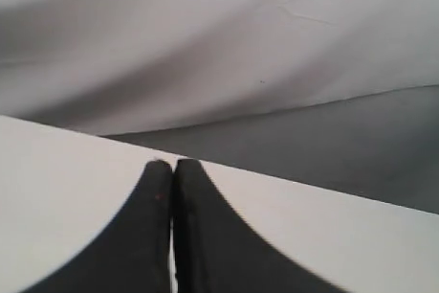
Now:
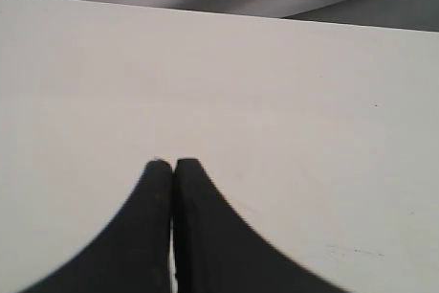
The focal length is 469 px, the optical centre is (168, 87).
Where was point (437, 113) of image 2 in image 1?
hidden
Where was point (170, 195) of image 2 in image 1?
on the gripper
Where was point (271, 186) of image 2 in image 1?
out of view
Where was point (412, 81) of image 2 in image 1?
hidden
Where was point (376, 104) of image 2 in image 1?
hidden
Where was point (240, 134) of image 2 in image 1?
hidden
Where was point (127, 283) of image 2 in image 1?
on the gripper
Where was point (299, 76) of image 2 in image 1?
hidden
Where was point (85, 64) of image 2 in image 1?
out of view
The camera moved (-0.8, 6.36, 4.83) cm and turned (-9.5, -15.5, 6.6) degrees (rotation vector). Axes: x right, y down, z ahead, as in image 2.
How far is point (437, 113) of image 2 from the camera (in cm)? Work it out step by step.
In image 1: hidden, so can't triangulate
Estimated depth: about 48.6 cm
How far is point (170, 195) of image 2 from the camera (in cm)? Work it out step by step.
In image 1: it moves with the camera, so can't triangulate
Estimated depth: about 9.6 cm
